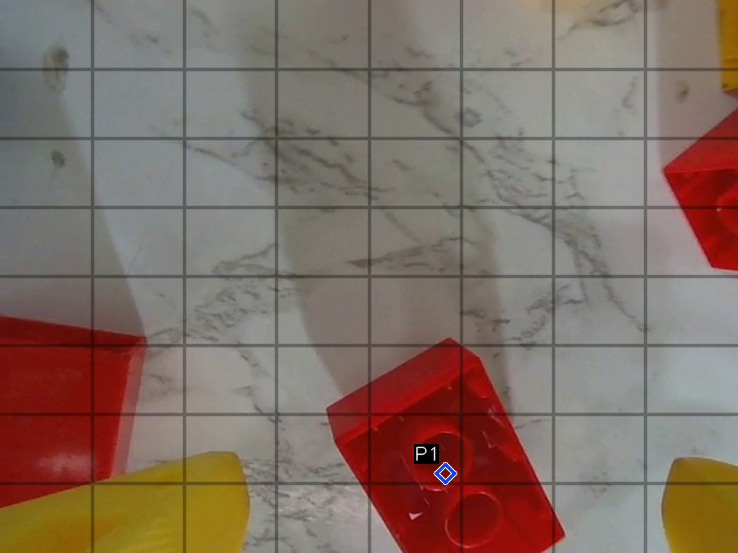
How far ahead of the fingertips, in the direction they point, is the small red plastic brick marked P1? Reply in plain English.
The small red plastic brick marked P1 is 0.5 inches ahead.

